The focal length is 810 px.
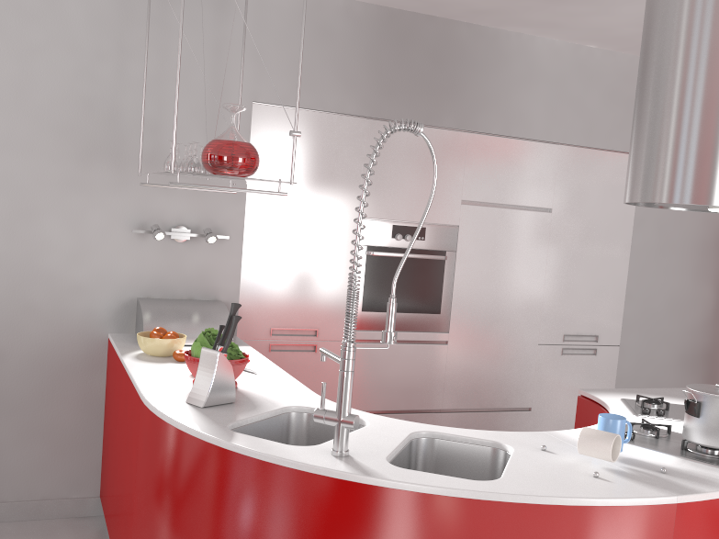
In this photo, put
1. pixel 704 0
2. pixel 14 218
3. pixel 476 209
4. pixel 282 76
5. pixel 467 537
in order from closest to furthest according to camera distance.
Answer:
pixel 467 537 → pixel 704 0 → pixel 14 218 → pixel 282 76 → pixel 476 209

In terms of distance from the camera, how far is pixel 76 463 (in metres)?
3.84

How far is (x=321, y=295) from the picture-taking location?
166 inches

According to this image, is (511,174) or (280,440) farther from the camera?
(511,174)

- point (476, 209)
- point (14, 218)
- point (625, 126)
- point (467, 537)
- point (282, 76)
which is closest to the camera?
point (467, 537)

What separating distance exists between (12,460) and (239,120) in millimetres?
1871

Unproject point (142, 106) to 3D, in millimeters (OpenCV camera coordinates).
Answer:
(-951, -717, 3621)

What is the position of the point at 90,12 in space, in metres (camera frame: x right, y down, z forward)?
(-1.20, -1.14, 3.69)

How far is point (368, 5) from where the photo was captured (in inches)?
164

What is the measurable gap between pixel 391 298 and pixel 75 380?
217cm

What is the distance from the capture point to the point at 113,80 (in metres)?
3.75

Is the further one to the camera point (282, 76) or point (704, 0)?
point (282, 76)

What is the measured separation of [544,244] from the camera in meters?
4.70

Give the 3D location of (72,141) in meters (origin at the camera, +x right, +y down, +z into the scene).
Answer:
(-1.29, -0.57, 3.71)

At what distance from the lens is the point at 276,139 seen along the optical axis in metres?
4.05

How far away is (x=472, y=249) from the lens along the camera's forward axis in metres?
4.53

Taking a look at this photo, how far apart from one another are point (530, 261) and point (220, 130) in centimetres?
191

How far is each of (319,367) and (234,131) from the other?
63.8 inches

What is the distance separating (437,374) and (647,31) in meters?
2.32

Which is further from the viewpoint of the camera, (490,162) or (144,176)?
(490,162)

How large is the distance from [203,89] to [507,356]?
7.32ft

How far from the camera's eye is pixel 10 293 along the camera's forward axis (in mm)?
3668

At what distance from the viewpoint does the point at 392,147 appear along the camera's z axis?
169 inches
